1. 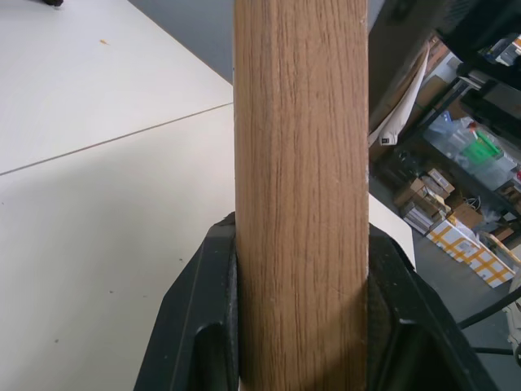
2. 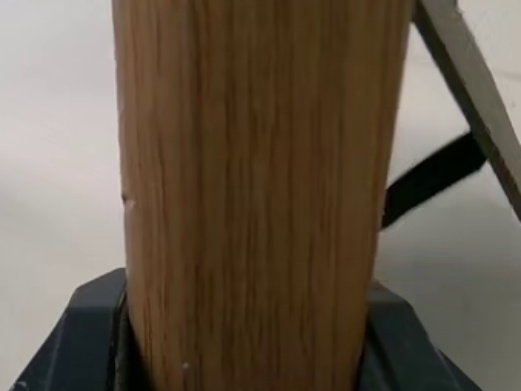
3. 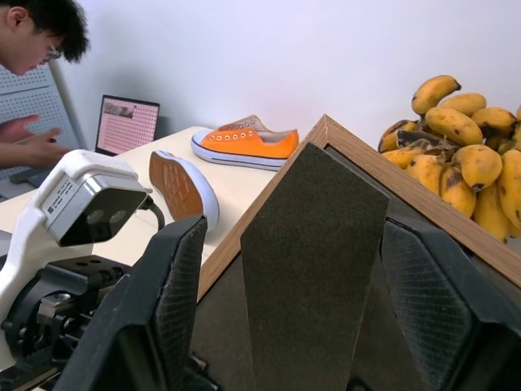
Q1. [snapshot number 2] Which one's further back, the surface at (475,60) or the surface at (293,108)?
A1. the surface at (475,60)

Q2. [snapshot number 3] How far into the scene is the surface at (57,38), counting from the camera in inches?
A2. 32.7 inches

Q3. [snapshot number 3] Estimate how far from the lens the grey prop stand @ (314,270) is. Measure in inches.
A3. 4.4 inches

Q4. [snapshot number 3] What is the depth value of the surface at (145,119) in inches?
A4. 39.4 inches

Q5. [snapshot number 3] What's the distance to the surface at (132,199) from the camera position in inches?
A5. 7.1 inches

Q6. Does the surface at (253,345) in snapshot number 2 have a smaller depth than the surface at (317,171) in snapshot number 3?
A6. yes

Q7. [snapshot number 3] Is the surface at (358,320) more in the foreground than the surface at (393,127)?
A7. yes

